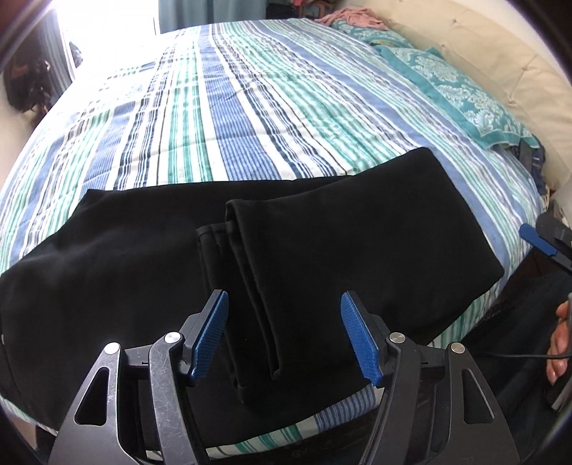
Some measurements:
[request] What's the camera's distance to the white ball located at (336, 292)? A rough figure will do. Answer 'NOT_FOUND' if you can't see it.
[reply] NOT_FOUND
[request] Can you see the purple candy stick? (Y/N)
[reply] N.
[request] Check: the black pants located at (322, 233) nearer than 75 mm to camera? (Y/N)
Answer 'NOT_FOUND' if you can't see it.
[reply] N.
[request] distance from the spot at (209, 231) to the spot at (302, 236)? A rough figure will do.
[reply] Approximately 69 mm.
